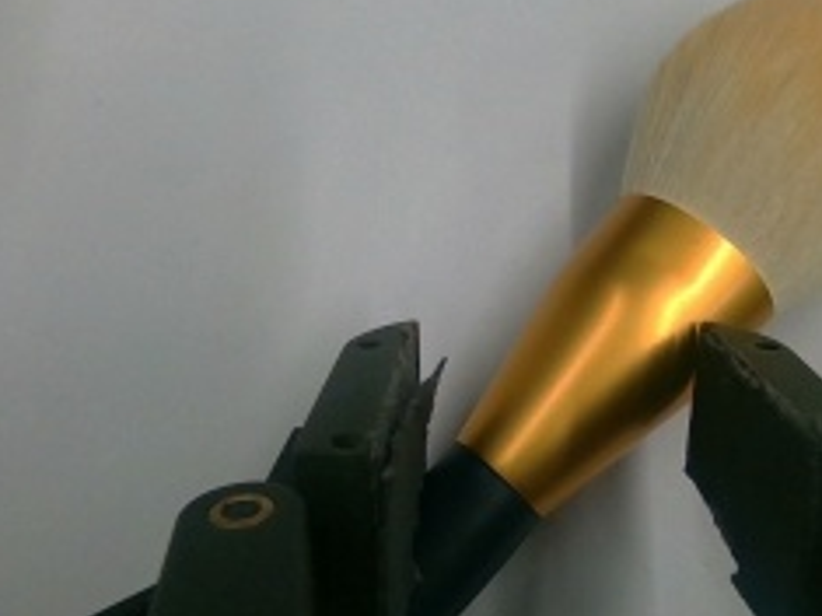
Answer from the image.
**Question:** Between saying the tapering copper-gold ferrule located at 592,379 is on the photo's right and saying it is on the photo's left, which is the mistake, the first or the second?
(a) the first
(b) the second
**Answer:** (b)

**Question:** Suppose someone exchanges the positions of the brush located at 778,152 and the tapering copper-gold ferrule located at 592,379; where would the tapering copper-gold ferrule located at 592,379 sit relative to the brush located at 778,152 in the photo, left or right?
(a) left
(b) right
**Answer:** (b)

